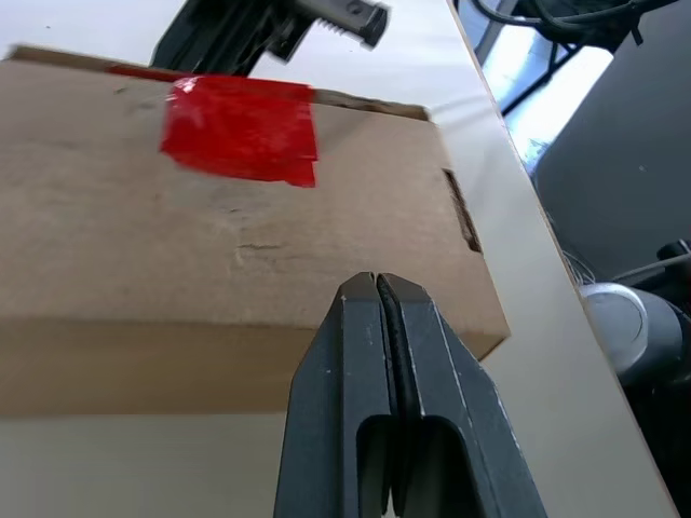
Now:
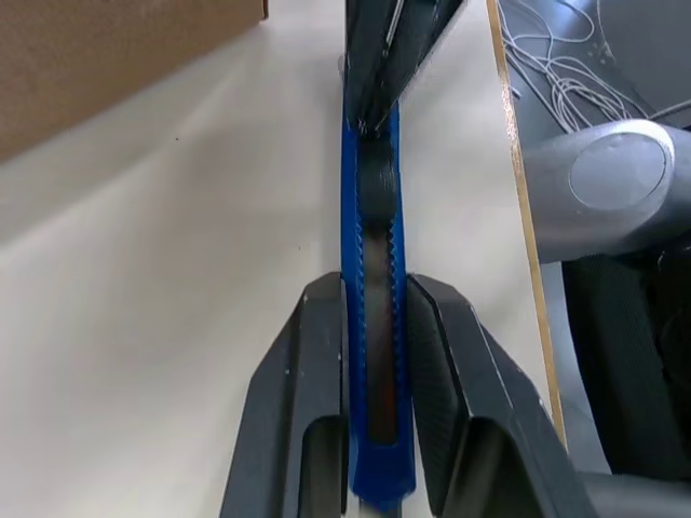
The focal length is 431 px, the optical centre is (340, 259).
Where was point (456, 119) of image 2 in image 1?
[541, 292]
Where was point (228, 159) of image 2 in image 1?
hidden
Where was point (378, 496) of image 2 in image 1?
out of view
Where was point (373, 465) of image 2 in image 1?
out of view
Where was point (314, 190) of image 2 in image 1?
hidden
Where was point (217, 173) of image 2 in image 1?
hidden
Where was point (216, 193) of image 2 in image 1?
hidden
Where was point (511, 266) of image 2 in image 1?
[603, 393]
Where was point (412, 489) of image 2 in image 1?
out of view
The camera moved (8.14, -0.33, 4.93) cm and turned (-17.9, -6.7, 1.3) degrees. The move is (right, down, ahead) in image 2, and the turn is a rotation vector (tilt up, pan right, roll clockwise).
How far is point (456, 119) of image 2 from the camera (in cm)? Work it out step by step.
In image 1: (541, 292)
Lens distortion: small
Without the rotation = (541, 292) rotated by (17.9, 6.7, -1.3) degrees = (613, 147)
Parallax in x = 613 - 456 = 157 px
Pixels from centre = 613 - 340 = 273 px
Depth = (focal length · move right - pixels from centre · move ahead) / parallax = (431 · 8.14 - 273 · 4.93) / 157 = (3508.34 - 1345.89) / 157 = 2162.45 / 157 = 13.8 cm
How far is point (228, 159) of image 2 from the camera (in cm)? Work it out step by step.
In image 1: hidden, so can't triangulate
Estimated depth ≈ 12.4 cm
